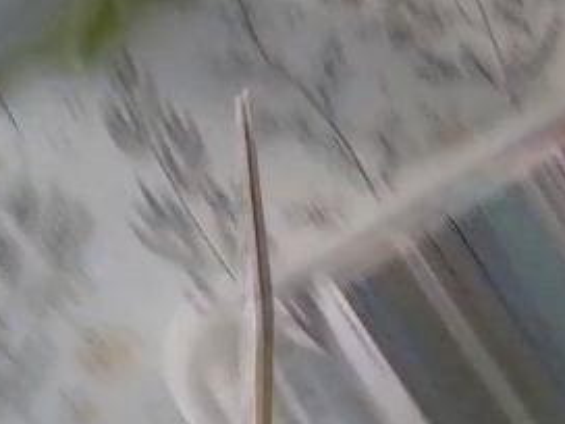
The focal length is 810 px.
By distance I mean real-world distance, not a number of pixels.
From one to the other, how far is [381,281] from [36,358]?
111 millimetres

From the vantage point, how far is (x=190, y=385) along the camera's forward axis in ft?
0.840

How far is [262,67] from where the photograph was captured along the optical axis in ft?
0.866

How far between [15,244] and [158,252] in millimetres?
44

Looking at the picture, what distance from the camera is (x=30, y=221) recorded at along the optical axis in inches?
9.80

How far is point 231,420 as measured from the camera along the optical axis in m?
0.258

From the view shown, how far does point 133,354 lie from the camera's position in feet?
0.831

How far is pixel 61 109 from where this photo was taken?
25.2 centimetres

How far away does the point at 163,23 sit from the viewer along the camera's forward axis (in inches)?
10.18

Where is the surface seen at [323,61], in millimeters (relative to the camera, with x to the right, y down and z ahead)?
(13, -50, 268)

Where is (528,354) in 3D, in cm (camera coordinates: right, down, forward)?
(6.4, 3.7, 21.7)

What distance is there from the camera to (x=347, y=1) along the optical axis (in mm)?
270

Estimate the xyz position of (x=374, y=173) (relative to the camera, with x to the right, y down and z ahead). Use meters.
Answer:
(0.030, -0.013, 0.269)

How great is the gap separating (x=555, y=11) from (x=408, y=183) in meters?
0.081

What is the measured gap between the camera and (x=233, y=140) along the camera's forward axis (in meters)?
0.262

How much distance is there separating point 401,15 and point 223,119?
0.070m

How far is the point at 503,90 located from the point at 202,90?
0.337ft
